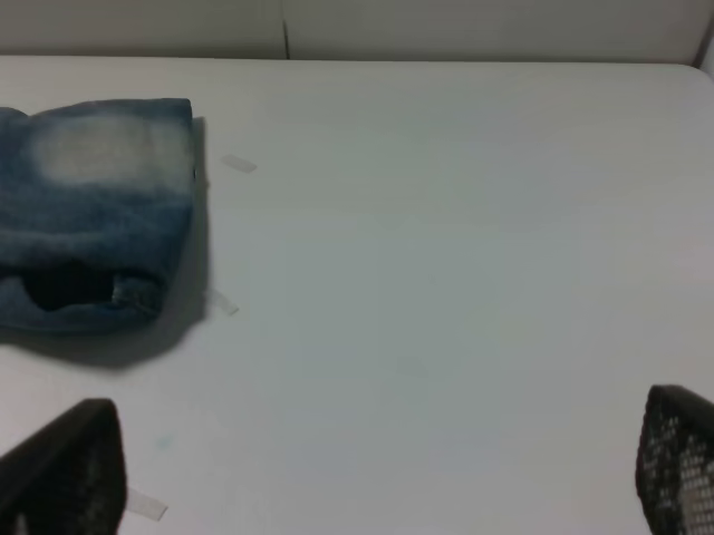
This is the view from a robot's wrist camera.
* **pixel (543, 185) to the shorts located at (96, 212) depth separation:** 9 cm
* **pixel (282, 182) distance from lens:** 56 cm
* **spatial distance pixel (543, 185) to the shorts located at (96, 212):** 34 cm
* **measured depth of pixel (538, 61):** 68 cm
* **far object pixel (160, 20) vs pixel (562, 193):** Pixel (160, 20)
